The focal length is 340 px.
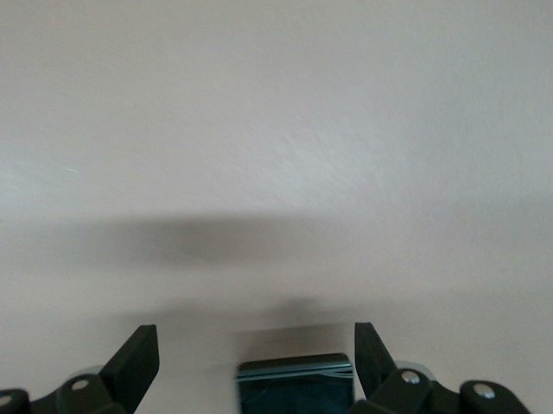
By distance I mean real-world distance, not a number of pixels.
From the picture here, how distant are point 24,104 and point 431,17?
0.803 feet

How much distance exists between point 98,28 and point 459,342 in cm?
28.6

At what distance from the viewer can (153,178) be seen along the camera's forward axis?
19.6cm

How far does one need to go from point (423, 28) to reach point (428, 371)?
0.680 feet

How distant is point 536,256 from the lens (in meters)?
0.204

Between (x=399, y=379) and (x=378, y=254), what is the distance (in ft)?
0.341

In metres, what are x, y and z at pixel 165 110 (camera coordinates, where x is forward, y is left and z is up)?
(0.195, 0.066, 0.057)

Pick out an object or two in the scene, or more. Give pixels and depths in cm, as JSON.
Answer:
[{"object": "black phone", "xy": [295, 385], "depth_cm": 18.8}]

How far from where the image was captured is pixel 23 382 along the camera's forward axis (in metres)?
0.198

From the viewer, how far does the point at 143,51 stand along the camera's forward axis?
19.3 cm

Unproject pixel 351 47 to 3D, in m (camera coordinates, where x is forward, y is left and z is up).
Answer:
(0.197, -0.043, 0.096)

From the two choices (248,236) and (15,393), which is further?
(248,236)

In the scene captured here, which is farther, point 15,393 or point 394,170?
point 394,170

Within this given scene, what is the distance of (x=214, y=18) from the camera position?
194 mm

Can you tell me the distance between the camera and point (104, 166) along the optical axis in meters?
0.195

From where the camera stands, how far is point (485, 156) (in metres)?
0.201

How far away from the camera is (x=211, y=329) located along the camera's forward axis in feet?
0.656

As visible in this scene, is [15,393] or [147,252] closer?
[15,393]
